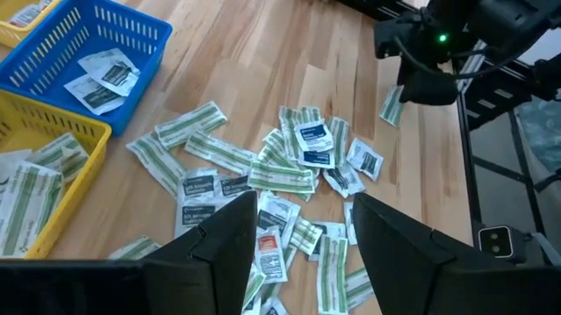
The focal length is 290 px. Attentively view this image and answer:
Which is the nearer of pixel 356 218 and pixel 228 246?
pixel 228 246

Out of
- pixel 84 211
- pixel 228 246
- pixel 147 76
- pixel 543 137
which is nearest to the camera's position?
pixel 228 246

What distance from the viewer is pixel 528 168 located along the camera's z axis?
76.07 inches

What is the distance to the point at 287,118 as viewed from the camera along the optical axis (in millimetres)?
409

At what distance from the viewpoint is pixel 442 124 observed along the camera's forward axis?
51.3 centimetres

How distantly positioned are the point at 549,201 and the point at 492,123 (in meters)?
0.617

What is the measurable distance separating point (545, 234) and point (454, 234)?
1.906m

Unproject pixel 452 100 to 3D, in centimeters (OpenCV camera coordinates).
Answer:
(23.6, -7.8, 38.5)

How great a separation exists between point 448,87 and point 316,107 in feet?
0.593

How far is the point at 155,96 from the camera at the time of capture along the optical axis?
36.2 centimetres

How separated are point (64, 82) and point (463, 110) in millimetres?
646

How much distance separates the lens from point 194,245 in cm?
6.6

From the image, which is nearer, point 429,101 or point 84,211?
point 84,211

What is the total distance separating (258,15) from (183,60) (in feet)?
0.552

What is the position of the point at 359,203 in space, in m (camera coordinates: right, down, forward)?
(0.028, 0.016, 0.099)

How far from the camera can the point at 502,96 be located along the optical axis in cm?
66.8

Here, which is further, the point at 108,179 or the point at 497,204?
the point at 497,204

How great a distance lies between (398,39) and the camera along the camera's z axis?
1.276 feet

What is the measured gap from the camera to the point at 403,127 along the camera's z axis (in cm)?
47.8

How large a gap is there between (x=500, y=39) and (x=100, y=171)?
0.458 meters

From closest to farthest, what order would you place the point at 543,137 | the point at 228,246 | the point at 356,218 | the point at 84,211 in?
the point at 228,246, the point at 356,218, the point at 84,211, the point at 543,137

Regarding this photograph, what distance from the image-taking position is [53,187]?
26.7cm

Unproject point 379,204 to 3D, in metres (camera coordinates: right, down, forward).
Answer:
(0.033, 0.015, 0.094)
